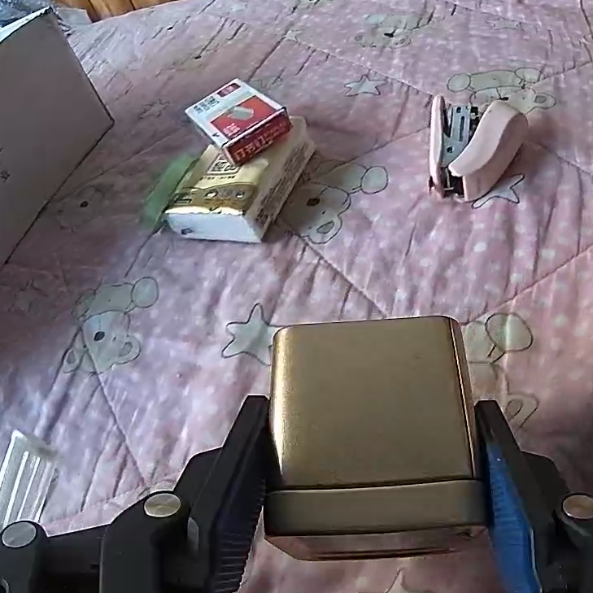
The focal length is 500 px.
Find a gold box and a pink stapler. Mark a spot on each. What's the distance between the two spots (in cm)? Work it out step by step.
Gold box: pixel (372, 413), depth ≈ 10.5 cm
Pink stapler: pixel (473, 141), depth ≈ 22.5 cm
Gap in the image plane ≈ 10.5 cm
Depth gap = 22.5 − 10.5 = 12.0 cm
Total distance = √(gap in the image plane² + depth gap²) = √(10.5² + 12.0²) = 15.9 cm
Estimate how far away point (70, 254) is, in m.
0.273
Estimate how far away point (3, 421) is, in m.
0.205
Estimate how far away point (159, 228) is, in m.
0.267
